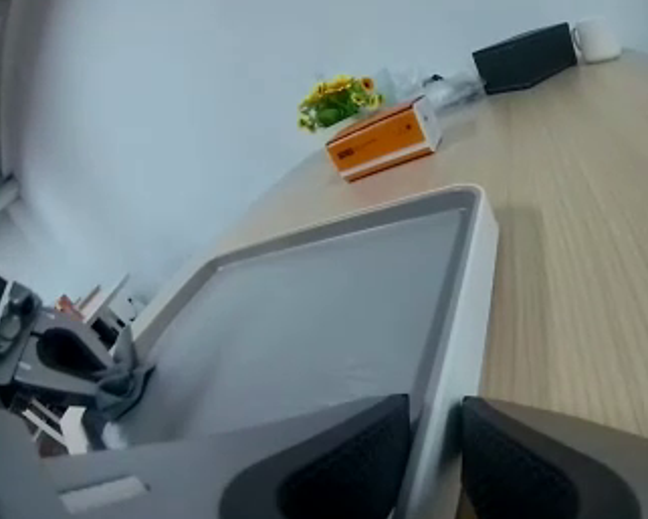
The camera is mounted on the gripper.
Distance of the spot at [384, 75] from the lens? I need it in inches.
29.8 in
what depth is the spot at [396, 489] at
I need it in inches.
3.4 in
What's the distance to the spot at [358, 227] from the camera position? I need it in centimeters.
26.4 cm
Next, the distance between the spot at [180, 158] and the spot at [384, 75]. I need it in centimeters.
98.1 cm
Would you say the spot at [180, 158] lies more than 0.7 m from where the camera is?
yes
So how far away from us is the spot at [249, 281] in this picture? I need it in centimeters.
31.2 cm
